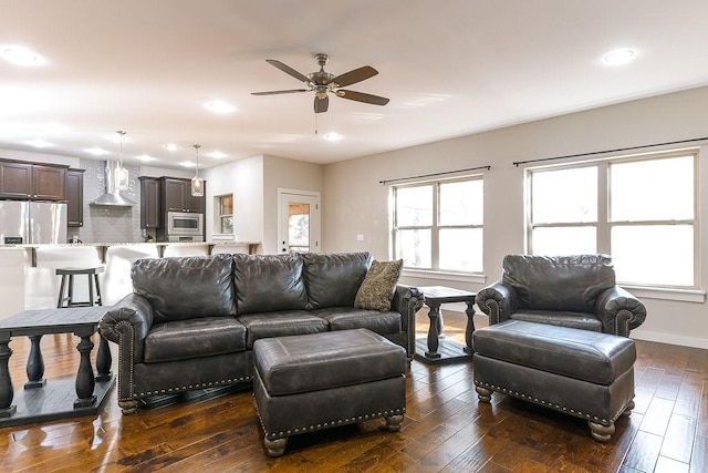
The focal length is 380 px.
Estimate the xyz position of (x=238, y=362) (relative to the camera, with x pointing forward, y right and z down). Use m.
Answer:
(2.67, -0.81, 0.89)

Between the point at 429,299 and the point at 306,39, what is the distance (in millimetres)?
2408

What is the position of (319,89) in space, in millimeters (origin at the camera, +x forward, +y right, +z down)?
(3158, -291, -1228)

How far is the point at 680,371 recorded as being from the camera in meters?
3.14

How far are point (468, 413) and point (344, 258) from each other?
1.79 meters

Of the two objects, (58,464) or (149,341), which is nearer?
(58,464)

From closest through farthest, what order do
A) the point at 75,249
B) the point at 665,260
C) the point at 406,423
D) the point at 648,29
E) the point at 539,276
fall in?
the point at 406,423, the point at 648,29, the point at 539,276, the point at 665,260, the point at 75,249

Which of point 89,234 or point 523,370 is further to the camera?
point 89,234

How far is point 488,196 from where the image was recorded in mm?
5332

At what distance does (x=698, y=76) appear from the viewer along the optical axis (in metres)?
3.55

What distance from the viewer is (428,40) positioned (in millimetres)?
2875

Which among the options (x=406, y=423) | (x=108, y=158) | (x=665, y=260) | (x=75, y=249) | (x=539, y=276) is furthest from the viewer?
(x=108, y=158)

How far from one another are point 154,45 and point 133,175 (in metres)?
5.74

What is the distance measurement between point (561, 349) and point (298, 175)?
5962mm

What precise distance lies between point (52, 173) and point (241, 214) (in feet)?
10.6

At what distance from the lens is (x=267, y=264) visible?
340 centimetres

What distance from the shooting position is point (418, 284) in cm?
629

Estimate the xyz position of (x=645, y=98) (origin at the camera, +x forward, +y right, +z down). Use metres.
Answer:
(4.05, 3.12, -1.48)

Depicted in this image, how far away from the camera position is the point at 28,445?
204cm

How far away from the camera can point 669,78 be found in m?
3.58

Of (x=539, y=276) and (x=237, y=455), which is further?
(x=539, y=276)

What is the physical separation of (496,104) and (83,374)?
178 inches

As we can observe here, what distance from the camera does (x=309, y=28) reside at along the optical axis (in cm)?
270
